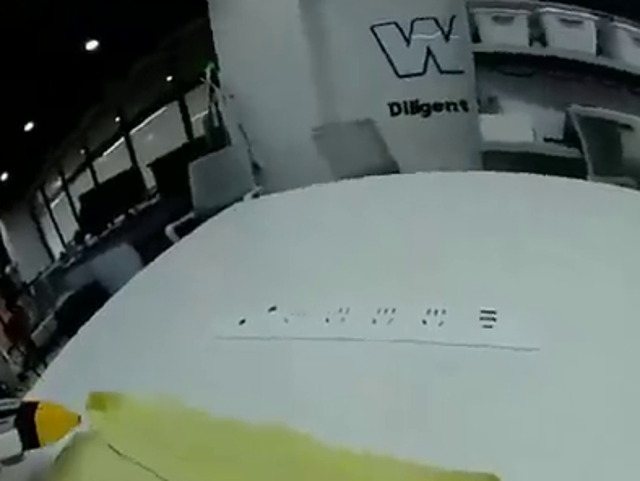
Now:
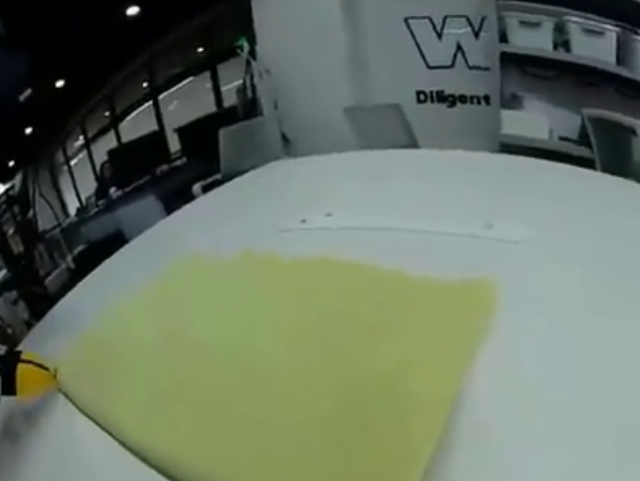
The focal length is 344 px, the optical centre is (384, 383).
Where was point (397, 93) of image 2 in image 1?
[368, 107]
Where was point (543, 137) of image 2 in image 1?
[527, 140]
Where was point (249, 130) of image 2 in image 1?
[218, 162]
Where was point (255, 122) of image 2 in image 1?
[224, 153]
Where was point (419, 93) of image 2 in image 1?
[392, 105]
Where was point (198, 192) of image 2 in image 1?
[173, 236]
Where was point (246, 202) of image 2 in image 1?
[191, 274]
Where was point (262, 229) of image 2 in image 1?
[195, 332]
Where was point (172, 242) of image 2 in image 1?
[112, 340]
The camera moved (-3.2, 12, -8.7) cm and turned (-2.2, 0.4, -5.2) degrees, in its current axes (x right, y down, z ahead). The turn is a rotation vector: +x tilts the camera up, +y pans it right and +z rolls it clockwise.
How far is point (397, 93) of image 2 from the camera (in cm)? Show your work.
Match in image 1: (368, 107)
Lens distortion: too large to triangulate
Depth ≈ 174.2 cm
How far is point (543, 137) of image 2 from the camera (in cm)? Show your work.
Match in image 1: (527, 140)
Lens distortion: too large to triangulate
Depth ≈ 132.1 cm
